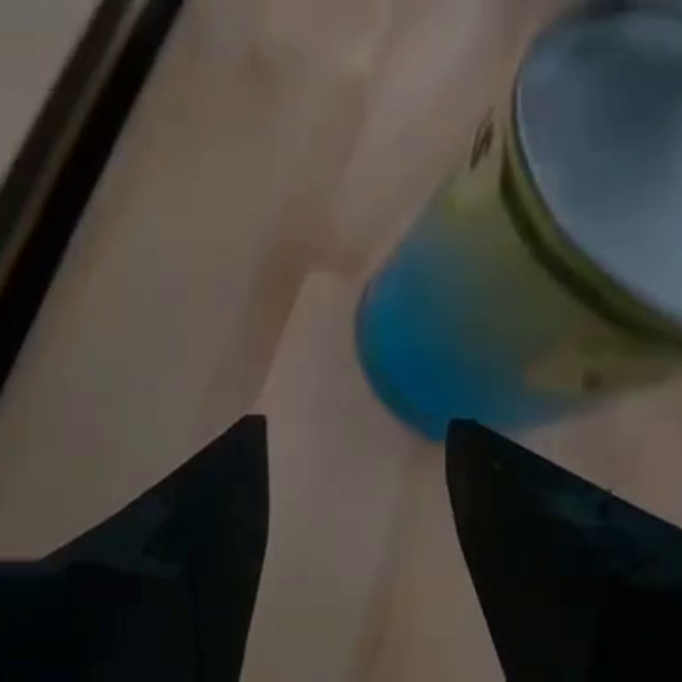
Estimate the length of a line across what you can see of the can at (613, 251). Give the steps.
Actual span ≈ 6.5 cm
Edges: (540, 36), (657, 381)
Apparent span = √((657 - 540)² + (381 - 36)²) = 364 px
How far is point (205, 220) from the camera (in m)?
0.189
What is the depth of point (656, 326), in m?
0.097
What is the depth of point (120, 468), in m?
0.160
